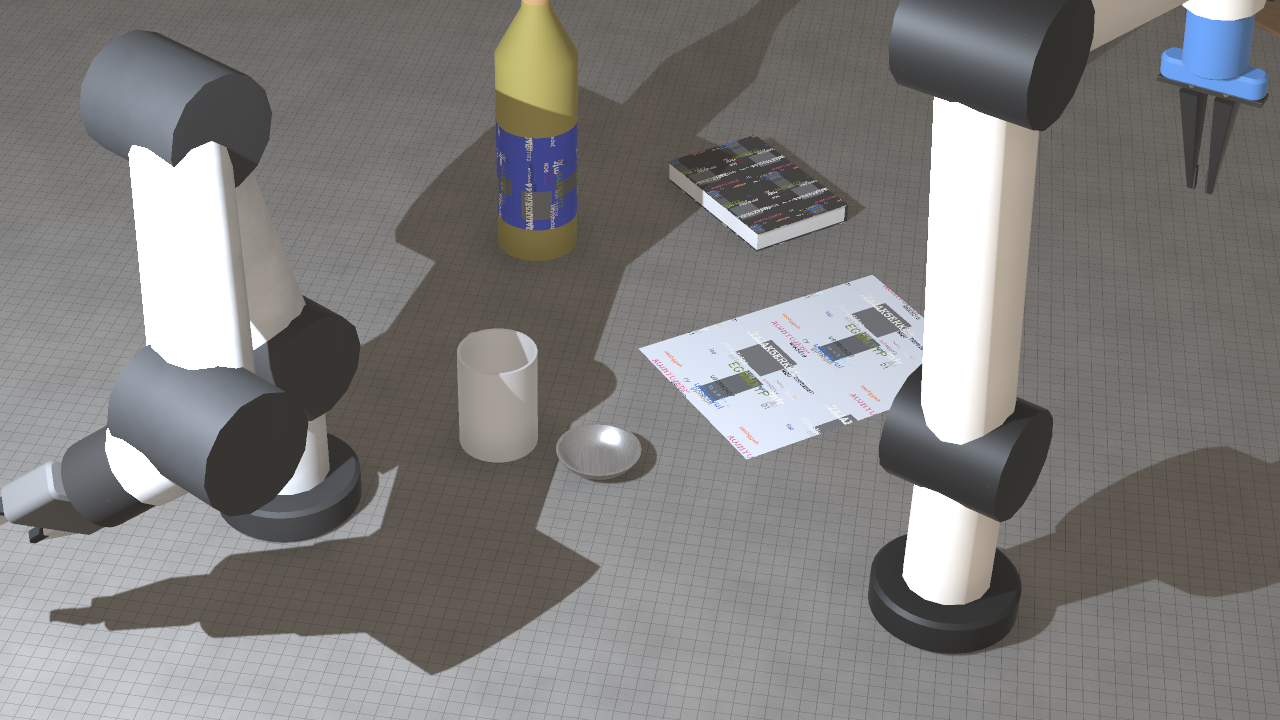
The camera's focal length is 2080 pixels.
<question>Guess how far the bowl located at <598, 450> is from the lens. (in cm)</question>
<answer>201 centimetres</answer>
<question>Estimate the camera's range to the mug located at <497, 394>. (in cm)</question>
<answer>195 centimetres</answer>
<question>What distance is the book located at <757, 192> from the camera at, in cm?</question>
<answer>238 centimetres</answer>
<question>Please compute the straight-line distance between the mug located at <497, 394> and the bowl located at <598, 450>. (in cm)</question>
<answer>12 centimetres</answer>
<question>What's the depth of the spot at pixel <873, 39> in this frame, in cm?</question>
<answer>274 centimetres</answer>
